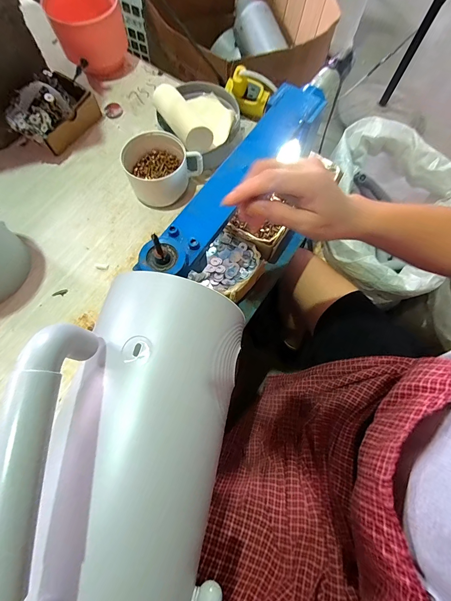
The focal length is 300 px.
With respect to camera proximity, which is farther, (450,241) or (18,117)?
(18,117)

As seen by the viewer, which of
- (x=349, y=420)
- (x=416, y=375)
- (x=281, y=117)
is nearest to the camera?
(x=416, y=375)

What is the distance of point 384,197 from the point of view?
0.96m

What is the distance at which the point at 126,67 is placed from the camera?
708 mm

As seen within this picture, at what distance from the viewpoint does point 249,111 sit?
0.63 meters

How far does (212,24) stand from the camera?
130.1cm

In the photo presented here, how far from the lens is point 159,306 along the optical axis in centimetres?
26.8

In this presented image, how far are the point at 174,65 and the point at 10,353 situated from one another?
3.135 ft

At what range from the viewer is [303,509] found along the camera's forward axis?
0.42m

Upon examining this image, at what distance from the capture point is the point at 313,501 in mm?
427

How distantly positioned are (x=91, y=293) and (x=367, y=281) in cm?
57.8

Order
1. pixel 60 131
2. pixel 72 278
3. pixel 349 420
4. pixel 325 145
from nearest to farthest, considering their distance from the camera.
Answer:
pixel 349 420, pixel 72 278, pixel 60 131, pixel 325 145

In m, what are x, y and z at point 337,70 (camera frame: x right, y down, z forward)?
(0.187, -0.383, 0.500)

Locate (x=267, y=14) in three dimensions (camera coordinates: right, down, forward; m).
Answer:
(0.161, -1.089, 1.143)

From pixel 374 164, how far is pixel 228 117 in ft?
1.78

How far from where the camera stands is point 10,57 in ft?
1.74

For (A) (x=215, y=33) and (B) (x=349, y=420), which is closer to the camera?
(B) (x=349, y=420)

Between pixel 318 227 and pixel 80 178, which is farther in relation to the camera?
pixel 80 178

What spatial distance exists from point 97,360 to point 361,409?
0.41 meters

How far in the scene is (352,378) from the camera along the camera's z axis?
541 mm

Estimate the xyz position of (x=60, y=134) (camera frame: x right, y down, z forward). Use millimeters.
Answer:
(-325, -326, 592)

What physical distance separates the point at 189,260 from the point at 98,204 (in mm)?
342

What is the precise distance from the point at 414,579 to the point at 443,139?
2124mm
